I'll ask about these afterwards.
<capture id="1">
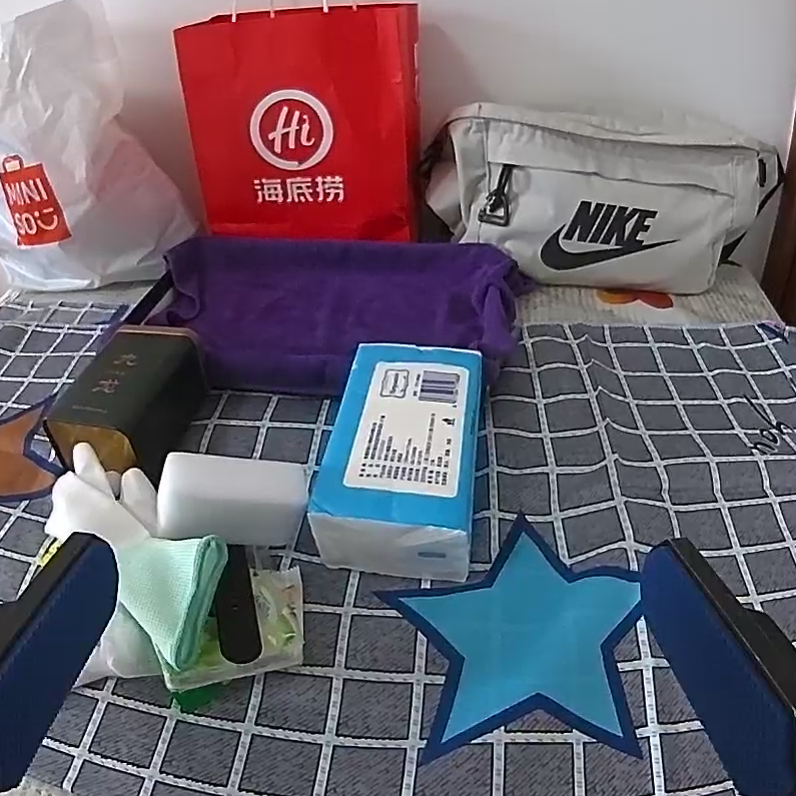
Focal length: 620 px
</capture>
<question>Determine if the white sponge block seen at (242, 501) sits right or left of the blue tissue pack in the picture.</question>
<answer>left</answer>
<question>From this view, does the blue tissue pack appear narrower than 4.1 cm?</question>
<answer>no</answer>
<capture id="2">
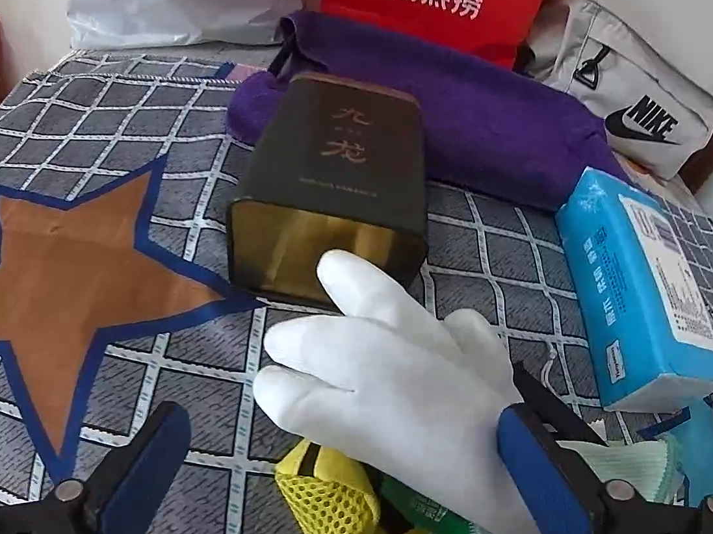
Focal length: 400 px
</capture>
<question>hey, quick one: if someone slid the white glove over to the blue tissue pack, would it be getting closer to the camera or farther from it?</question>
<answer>farther</answer>
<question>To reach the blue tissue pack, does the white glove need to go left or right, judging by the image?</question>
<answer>right</answer>
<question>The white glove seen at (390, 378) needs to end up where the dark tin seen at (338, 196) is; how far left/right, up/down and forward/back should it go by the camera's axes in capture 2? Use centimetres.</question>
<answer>left: 1.5 cm; up: 6.1 cm; forward: 3.5 cm</answer>
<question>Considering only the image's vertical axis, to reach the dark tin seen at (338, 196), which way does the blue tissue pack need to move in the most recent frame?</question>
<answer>up</answer>
